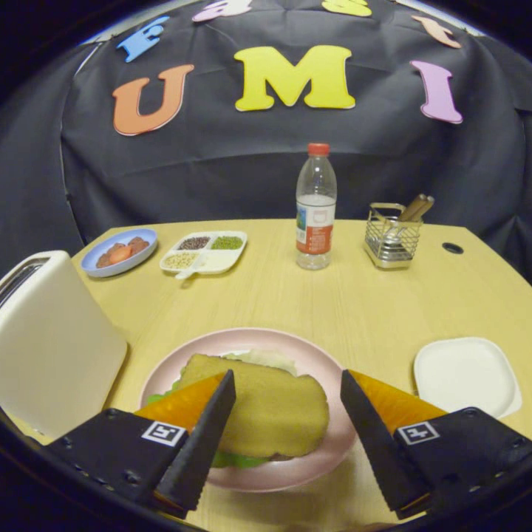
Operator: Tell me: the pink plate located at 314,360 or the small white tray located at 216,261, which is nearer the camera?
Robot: Checking the pink plate located at 314,360 against the small white tray located at 216,261, the one with less depth is the pink plate.
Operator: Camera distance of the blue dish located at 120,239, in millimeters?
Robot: Measured from the camera, the blue dish located at 120,239 is 497 mm away.
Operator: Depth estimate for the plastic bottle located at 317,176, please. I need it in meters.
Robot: The plastic bottle located at 317,176 has a depth from the camera of 0.324 m.
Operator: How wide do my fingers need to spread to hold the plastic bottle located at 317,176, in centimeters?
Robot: The plastic bottle located at 317,176 is approximately 5.8 cm in width.
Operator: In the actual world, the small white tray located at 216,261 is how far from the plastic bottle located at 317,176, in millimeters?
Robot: A straight line from the small white tray located at 216,261 to the plastic bottle located at 317,176 would be 244 mm long.
